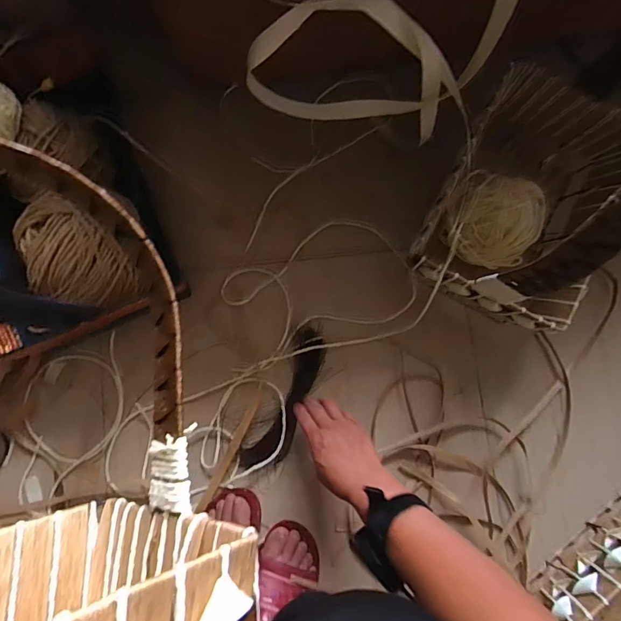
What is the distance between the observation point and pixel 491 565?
14.57 inches

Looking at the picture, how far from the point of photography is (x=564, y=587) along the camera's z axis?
0.593 meters

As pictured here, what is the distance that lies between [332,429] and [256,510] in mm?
209

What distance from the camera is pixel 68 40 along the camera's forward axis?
0.653 m

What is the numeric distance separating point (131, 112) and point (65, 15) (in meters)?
0.150

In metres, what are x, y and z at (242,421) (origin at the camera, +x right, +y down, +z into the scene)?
(-0.102, 0.167, 0.654)

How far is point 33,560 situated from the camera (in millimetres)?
342

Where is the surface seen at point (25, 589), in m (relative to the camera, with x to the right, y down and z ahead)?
(-0.220, 0.215, 0.333)

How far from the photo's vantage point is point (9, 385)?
0.665 m

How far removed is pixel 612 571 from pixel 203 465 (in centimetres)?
58.4

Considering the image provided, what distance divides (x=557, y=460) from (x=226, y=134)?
78.6cm

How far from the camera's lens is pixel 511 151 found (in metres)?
0.769

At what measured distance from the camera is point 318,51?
0.739m

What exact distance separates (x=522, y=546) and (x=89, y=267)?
76.1 centimetres

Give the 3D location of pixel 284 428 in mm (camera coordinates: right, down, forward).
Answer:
(-40, 183, 669)

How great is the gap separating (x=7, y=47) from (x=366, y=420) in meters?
0.766

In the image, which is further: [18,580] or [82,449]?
[82,449]

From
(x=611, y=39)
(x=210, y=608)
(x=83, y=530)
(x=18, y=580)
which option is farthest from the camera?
(x=611, y=39)

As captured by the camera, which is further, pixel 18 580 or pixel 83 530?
pixel 83 530

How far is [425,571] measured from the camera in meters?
0.384

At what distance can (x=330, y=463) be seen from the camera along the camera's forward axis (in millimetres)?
526

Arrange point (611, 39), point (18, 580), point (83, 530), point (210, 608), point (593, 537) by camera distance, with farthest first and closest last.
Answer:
point (593, 537) → point (611, 39) → point (83, 530) → point (18, 580) → point (210, 608)

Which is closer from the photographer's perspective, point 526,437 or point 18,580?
point 18,580
